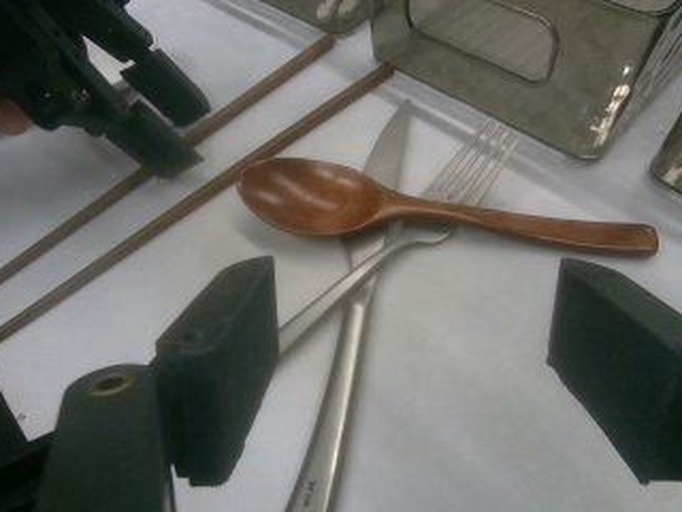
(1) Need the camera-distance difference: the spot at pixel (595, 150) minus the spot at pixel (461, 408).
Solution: Roughly 4.7cm farther from the camera.
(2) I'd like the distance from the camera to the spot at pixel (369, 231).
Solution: It's 21.1cm away.
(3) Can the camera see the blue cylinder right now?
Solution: No.
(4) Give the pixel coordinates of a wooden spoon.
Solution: (348, 197)
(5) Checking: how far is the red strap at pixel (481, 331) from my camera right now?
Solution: I can't see the red strap here.
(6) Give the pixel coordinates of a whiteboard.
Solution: I can't tell, because I don't see any whiteboard.
